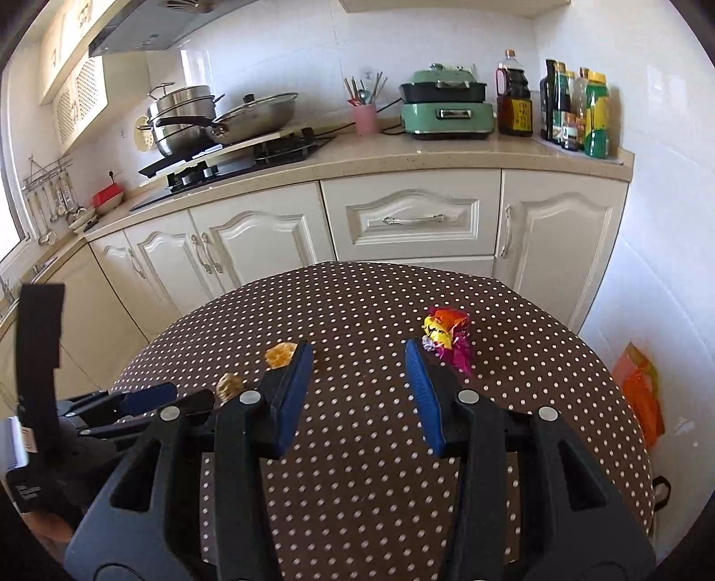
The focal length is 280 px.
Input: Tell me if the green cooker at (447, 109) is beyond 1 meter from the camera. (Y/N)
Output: N
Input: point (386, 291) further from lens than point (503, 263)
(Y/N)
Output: N
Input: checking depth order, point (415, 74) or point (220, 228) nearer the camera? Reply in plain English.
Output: I'd say point (415, 74).
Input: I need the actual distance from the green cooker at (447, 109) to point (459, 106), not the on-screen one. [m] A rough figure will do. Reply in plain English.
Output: approx 0.03 meters
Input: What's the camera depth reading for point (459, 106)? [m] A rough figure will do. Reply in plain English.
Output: It's about 0.53 meters away.
